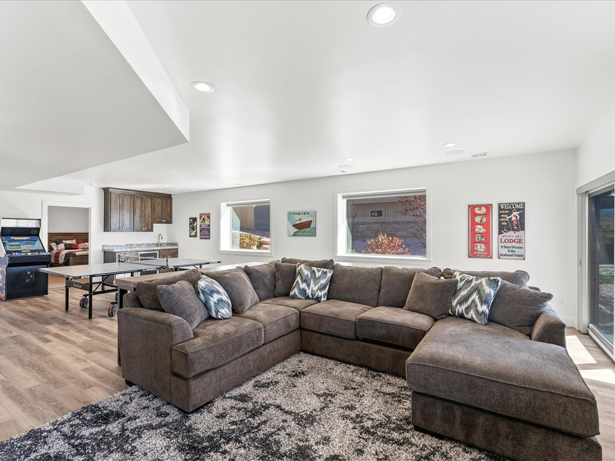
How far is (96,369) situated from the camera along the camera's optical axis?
3.02 meters

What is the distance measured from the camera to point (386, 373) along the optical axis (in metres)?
2.91

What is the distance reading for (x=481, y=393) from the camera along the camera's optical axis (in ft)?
5.98

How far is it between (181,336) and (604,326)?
176 inches

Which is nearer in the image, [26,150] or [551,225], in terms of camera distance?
[26,150]

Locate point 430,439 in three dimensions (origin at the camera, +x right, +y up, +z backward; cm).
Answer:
(77, -131, -197)

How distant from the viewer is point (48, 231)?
33.1 ft

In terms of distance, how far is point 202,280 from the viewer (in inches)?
117

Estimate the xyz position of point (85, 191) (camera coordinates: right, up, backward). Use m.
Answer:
(-5.09, 0.89, -7.30)

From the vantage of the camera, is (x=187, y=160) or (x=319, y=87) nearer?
(x=319, y=87)

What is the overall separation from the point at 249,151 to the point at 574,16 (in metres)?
3.35

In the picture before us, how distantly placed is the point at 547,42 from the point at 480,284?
6.58 feet

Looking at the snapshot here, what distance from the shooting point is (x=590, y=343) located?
3.60m

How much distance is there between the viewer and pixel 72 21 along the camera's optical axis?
4.11ft

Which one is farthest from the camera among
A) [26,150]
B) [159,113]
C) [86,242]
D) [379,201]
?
[86,242]

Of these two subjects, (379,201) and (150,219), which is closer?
(379,201)

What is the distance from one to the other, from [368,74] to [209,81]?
1.13 m

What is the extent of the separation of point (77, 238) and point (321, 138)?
33.8 feet

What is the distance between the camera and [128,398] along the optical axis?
2465mm

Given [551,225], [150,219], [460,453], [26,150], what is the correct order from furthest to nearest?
1. [150,219]
2. [551,225]
3. [26,150]
4. [460,453]

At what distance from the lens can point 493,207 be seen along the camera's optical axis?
15.2 ft

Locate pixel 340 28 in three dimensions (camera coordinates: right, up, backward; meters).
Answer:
(0.18, 1.08, -1.69)

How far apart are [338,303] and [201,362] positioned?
5.81 ft
